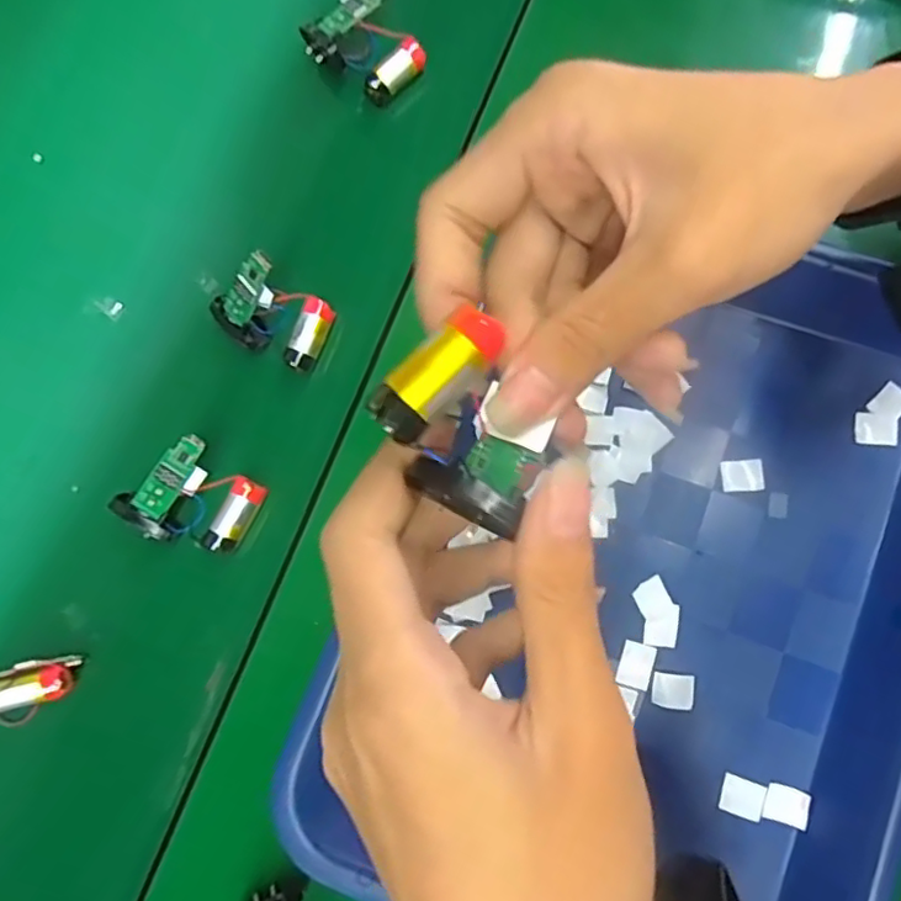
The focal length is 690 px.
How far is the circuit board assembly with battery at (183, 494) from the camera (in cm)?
33.4
